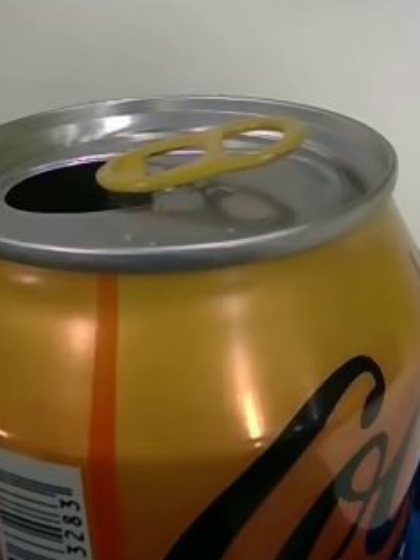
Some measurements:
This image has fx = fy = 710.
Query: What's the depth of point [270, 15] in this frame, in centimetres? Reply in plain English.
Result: From the lens, point [270, 15] is about 35.2 centimetres away.
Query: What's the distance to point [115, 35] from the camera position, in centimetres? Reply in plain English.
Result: Point [115, 35] appears at a camera distance of 38.1 centimetres.
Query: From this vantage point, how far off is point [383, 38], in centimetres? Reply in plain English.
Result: The distance between the lens and point [383, 38] is 32.6 centimetres.
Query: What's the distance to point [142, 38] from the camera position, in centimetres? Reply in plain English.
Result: The range from the camera to point [142, 38] is 37.4 centimetres.
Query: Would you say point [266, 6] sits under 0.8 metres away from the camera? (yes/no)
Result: yes
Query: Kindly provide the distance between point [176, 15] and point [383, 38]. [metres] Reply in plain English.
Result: The distance of point [176, 15] from point [383, 38] is about 0.113 metres.
